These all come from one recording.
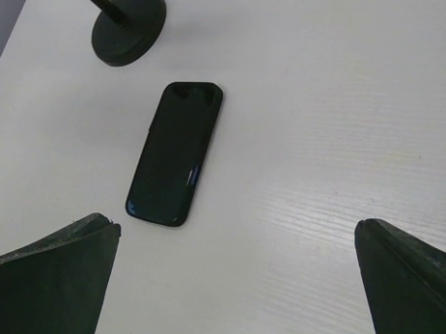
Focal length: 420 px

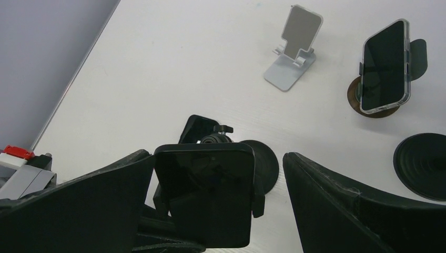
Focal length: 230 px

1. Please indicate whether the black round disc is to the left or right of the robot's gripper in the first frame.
Left
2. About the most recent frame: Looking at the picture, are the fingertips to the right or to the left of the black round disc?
Left
